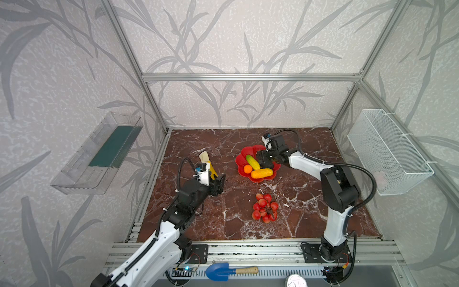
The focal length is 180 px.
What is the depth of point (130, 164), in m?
0.905
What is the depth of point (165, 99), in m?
1.091
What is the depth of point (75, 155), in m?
0.604
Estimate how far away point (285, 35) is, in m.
0.830
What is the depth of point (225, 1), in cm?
73.1
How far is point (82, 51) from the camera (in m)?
0.629
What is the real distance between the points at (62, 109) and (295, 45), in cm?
96.5
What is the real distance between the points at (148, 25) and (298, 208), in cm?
111.0
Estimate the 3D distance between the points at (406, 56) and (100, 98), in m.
1.270
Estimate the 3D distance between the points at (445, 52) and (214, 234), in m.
1.115
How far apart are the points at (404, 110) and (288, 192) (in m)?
0.627
